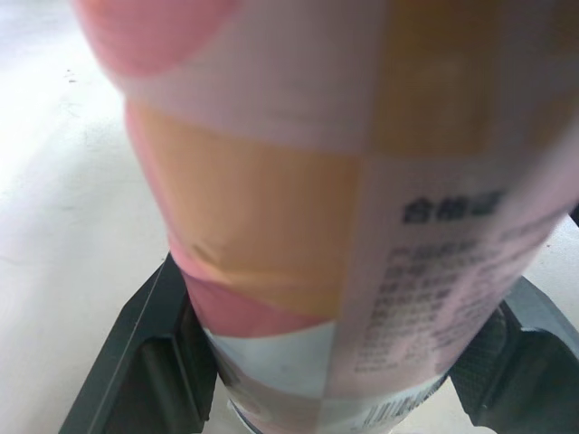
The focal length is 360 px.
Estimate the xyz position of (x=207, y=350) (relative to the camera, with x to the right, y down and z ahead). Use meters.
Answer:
(-0.016, 0.026, 0.069)

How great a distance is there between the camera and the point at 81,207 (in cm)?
13.6

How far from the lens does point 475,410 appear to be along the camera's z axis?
6.7cm

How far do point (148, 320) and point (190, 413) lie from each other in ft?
0.07

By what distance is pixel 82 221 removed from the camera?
0.13 meters

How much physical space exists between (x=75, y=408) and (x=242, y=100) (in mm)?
50

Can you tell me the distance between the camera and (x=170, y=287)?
65mm

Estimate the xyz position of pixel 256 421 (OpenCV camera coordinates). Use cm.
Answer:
(-0.7, 4.1, 7.0)

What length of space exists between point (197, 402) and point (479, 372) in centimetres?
5.2

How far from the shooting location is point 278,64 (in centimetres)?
3.7

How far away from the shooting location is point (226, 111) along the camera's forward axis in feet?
0.13

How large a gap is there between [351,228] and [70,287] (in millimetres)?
103

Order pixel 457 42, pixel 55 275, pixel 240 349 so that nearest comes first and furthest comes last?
pixel 457 42 → pixel 240 349 → pixel 55 275

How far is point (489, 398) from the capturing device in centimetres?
6.4

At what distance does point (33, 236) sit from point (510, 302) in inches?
5.71

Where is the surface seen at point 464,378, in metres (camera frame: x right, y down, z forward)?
(0.033, 0.031, 0.067)

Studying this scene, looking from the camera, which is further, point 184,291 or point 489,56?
point 184,291

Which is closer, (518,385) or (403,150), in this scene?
(403,150)

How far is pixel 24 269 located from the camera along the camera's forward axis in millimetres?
114

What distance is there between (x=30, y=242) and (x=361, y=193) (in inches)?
5.09

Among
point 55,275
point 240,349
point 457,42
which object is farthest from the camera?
point 55,275

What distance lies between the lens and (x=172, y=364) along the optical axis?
61 mm

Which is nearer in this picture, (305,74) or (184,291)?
(305,74)
